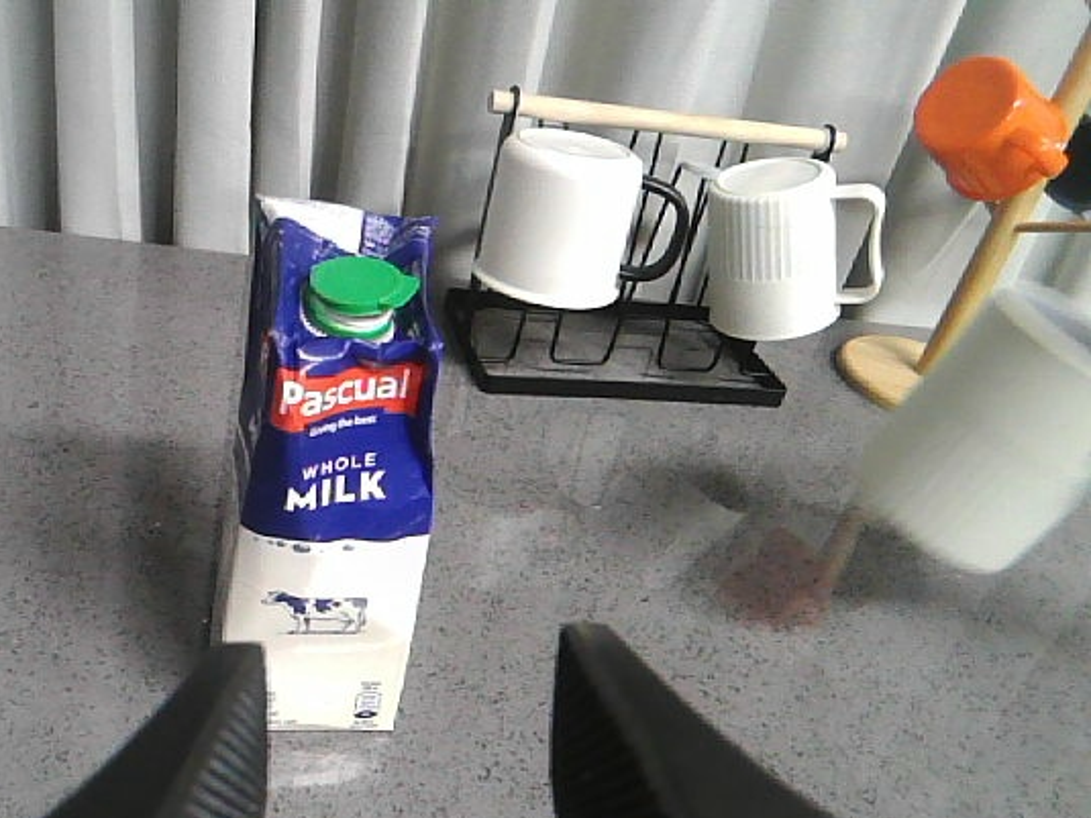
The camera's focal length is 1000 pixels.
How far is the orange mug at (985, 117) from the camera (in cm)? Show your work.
Real size ≈ 9.1 cm
Opposite edges: (950, 66), (1030, 184)
Size in pixels = sqrt((1030 - 950)^2 + (184 - 66)^2) = 143 px
Distance from the camera = focal length * real size / size in pixels = 1000 * 9.1 / 143 = 63.6 cm
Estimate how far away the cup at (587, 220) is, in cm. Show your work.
Real size ≈ 10.3 cm
Opposite edges: (567, 309), (606, 140)
Size in pixels = sqrt((606 - 567)^2 + (309 - 140)^2) = 173 px
Distance from the camera = focal length * real size / size in pixels = 1000 * 10.3 / 173 = 59.5 cm
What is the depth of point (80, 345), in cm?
62.6
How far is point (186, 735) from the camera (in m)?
0.092
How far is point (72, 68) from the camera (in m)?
0.700
